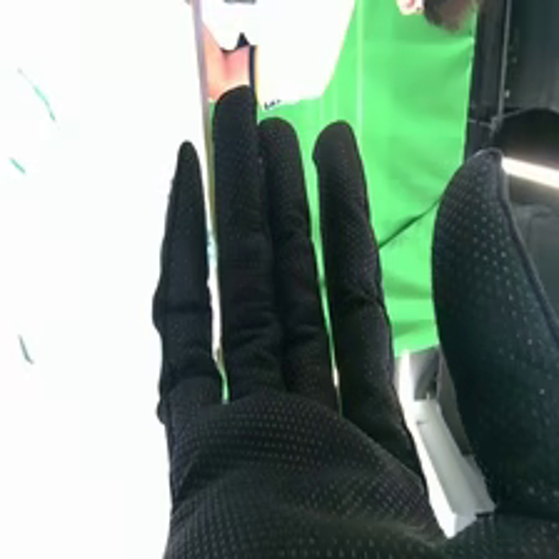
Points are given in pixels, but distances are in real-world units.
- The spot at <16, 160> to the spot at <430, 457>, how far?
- Approx. 411 centimetres
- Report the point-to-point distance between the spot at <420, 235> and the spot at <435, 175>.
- Approx. 18 centimetres
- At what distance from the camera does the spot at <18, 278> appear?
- Approx. 13 centimetres
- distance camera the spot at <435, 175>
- Approx. 137 centimetres
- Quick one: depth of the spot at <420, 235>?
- Approx. 145 centimetres
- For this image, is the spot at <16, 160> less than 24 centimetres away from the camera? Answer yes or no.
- Yes
